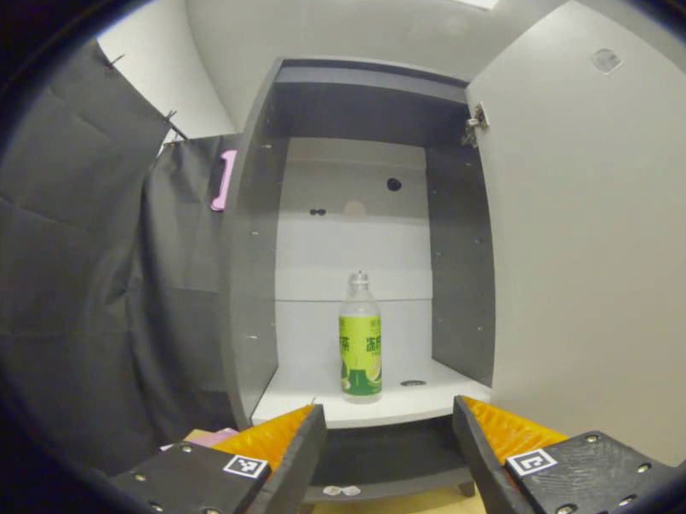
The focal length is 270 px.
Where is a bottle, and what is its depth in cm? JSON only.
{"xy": [358, 336], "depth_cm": 36.8}
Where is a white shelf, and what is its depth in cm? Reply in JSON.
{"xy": [383, 407], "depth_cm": 35.4}
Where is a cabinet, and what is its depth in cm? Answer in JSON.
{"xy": [356, 239], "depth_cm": 64.1}
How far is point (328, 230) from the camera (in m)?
0.630
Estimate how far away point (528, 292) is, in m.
0.318
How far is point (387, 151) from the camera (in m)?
0.693
